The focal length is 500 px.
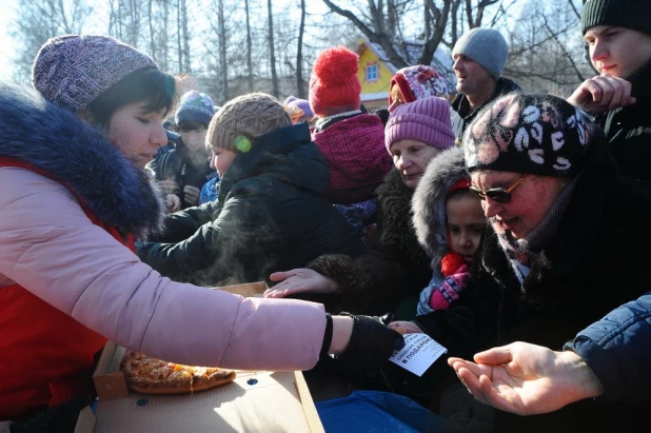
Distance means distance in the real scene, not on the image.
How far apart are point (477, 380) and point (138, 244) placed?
2.29 metres

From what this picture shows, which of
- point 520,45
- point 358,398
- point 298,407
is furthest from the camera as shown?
point 520,45

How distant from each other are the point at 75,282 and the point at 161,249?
1738 mm

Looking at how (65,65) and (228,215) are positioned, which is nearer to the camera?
(65,65)

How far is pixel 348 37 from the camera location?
19641mm

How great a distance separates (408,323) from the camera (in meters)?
2.10

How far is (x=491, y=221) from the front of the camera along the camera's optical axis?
1.84 meters

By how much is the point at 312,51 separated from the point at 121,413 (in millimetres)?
17057

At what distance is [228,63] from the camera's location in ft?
66.9

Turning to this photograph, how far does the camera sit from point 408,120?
10.4 ft

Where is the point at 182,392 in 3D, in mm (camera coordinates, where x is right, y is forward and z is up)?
(-466, 1619, -575)

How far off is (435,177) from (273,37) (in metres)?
17.8

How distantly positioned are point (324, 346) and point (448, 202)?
1.27 meters

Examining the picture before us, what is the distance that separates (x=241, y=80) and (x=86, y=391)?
19.8 metres

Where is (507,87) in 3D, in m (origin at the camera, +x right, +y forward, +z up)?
(1.46, 3.99, 1.03)

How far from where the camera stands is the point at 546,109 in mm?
1586

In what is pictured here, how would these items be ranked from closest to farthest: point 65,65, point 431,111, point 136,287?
point 136,287
point 65,65
point 431,111

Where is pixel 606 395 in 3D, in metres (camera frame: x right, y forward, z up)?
(0.63, 1.11, -0.40)

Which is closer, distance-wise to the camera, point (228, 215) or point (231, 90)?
point (228, 215)

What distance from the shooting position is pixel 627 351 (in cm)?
115

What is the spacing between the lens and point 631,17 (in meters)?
2.14

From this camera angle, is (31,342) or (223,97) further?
(223,97)

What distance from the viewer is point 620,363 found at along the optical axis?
1.13 m
